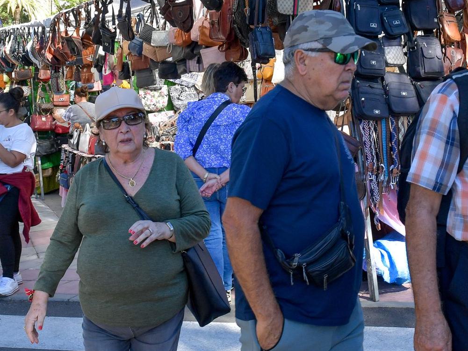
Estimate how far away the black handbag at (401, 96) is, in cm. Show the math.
Edges: (397, 72), (406, 115)
True size ≈ 33.5 cm
Apparent size = √((406 − 397)² + (115 − 72)²) = 44 px
Focal length ≈ 820 px
Depth = focal length × true size ÷ apparent size = 820 × 33.5 ÷ 44 = 624.3 cm
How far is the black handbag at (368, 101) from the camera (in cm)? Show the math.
Edges: (371, 78), (371, 119)
True size ≈ 30.1 cm
Apparent size = 119 − 78 = 41 px
Depth = focal length × true size ÷ apparent size = 820 × 30.1 ÷ 41 = 602.0 cm
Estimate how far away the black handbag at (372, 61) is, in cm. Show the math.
Edges: (377, 40), (377, 77)
True size ≈ 27.4 cm
Apparent size = 77 − 40 = 37 px
Depth = focal length × true size ÷ apparent size = 820 × 27.4 ÷ 37 = 607.2 cm
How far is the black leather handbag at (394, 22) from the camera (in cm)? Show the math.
Edges: (390, 4), (398, 36)
True size ≈ 25.1 cm
Apparent size = √((398 − 390)² + (36 − 4)²) = 33 px
Depth = focal length × true size ÷ apparent size = 820 × 25.1 ÷ 33 = 623.7 cm
